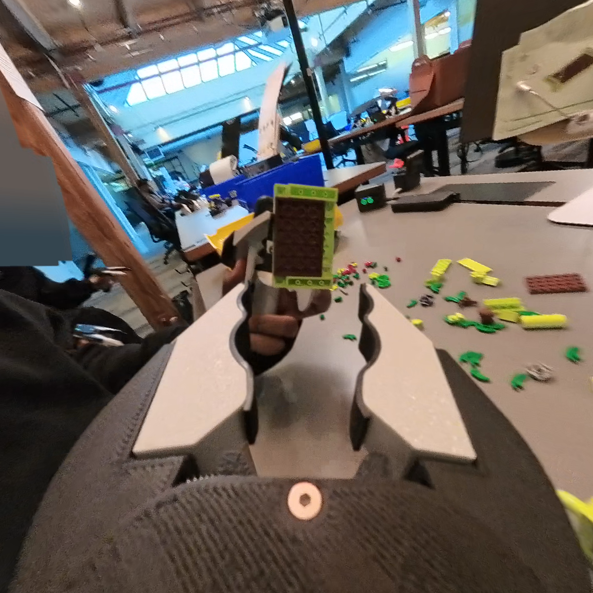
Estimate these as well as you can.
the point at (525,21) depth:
13.5 in.
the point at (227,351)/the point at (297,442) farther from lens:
The point at (297,442).
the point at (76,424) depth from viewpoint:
9.9 in.
